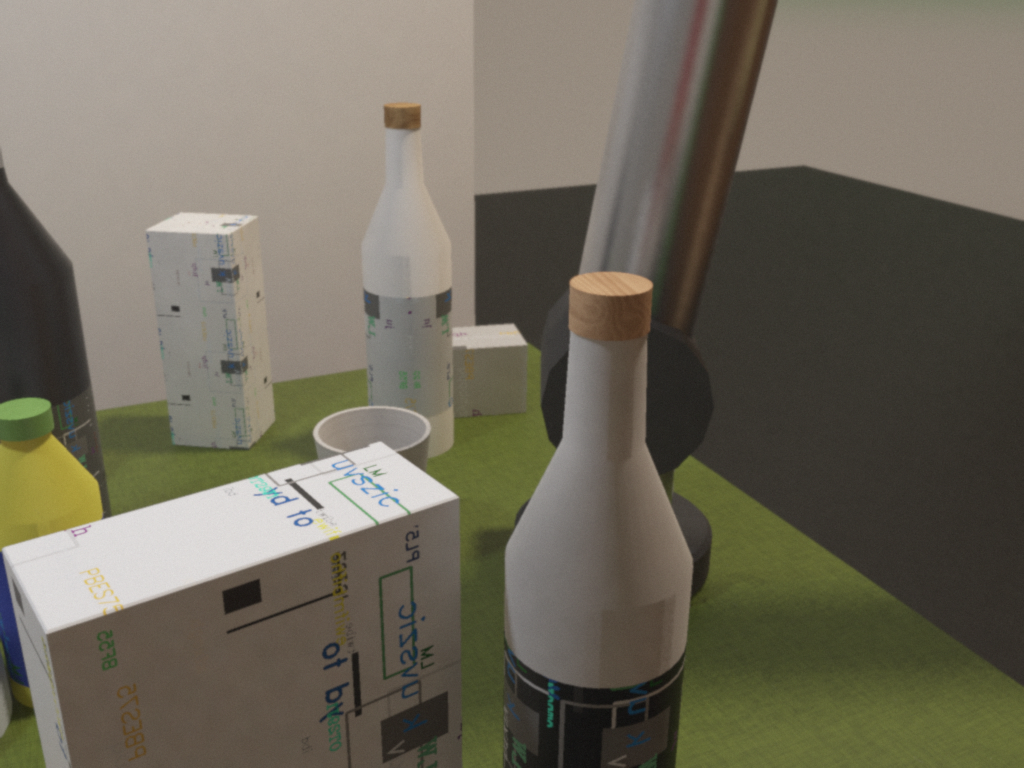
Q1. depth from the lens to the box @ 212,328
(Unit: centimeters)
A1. ~89.0 centimetres

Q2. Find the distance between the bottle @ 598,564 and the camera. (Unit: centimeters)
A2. ~38.7 centimetres

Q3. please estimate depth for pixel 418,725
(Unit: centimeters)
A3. ~43.9 centimetres

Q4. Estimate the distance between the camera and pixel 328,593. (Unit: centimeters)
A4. ~38.8 centimetres

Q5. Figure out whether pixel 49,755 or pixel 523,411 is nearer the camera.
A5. pixel 49,755

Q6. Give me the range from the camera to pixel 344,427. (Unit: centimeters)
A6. ~75.5 centimetres

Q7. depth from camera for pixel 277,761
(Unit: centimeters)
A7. ~39.9 centimetres

